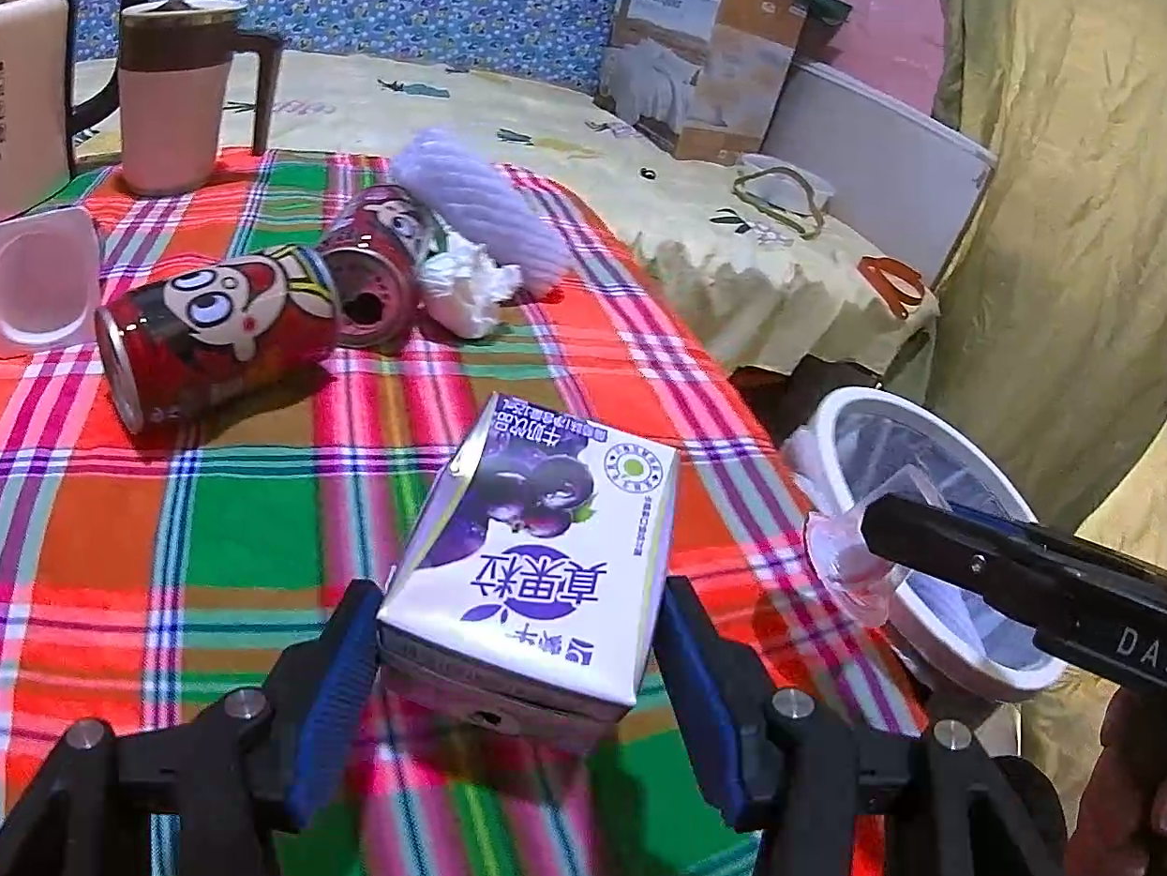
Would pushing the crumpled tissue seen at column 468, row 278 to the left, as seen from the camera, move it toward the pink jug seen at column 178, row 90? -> yes
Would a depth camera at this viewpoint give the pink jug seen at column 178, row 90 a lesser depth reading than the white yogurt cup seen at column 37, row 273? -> no
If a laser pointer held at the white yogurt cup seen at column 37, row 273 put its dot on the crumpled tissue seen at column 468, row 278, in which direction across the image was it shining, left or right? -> right
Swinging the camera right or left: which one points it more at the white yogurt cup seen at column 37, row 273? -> left
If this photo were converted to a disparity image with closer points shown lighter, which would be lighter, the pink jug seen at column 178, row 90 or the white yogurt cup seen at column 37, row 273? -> the white yogurt cup
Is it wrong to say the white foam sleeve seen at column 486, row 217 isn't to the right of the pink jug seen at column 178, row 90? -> yes
